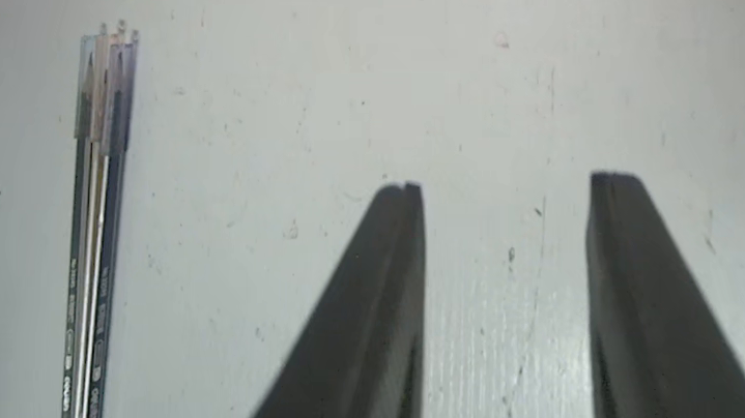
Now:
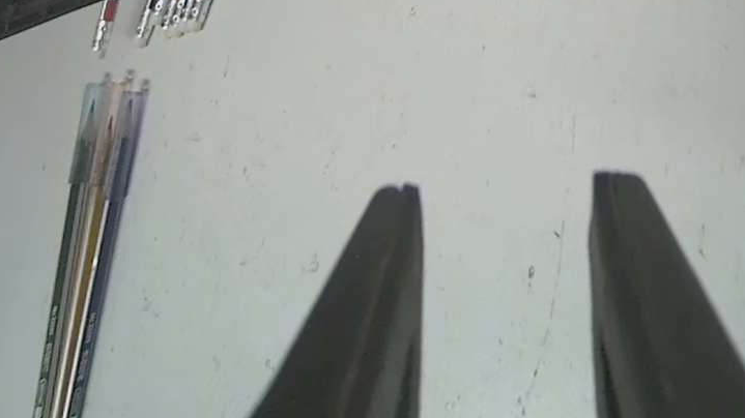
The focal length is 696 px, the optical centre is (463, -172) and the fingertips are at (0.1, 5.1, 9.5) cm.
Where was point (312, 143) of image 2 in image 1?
[285, 98]
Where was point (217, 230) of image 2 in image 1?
[204, 189]
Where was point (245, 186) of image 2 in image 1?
[227, 144]
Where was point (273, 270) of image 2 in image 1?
[256, 234]
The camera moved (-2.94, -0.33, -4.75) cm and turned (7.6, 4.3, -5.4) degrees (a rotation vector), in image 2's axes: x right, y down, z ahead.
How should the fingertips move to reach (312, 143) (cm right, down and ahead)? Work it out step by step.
Match in image 1: (285, 98)
Lens distortion: small
Corrected for the turn = (285, 98) rotated by (-7.6, -4.3, 5.4) degrees = (183, 196)
Disparity in x = 183 - 312 = -129 px
Pixels from centre = 183 - 463 = -280 px
Depth = (focal length * move right - pixels from centre * move ahead) / disparity = (696 * (-2.94) - (-280) * (-4.75)) / (-129) = (-2046.24 - 1330) / (-129) = -3376.24 / (-129) = 26.2 cm
Right of the camera: about -5.8 cm
Down from the camera: about 11.1 cm
From the fingertips = (right, down, depth) - fingertips = (-5.8, 11.1, 26.2) - (0.1, 5.1, 9.5) = (-5.9, 6.0, 16.7) cm
Between the fingers? no
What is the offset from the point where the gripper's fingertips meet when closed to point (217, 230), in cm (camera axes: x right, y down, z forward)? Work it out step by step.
Match in image 1: (204, 189)
Lens distortion: small
Corrected for the turn = (204, 189) rotated by (-7.6, -4.3, 5.4) degrees = (76, 299)
Disparity in x = 76 - 217 = -141 px
Pixels from centre = 76 - 463 = -387 px
Depth = (focal length * move right - pixels from centre * move ahead) / disparity = (696 * (-2.94) - (-387) * (-4.75)) / (-141) = (-2046.24 - 1838.25) / (-141) = -3884.49 / (-141) = 27.5 cm
Right of the camera: about -9.9 cm
Down from the camera: about 14.9 cm
From the fingertips = (right, down, depth) - fingertips = (-9.9, 14.9, 27.5) - (0.1, 5.1, 9.5) = (-10.0, 9.8, 18.0) cm
Between the fingers? no
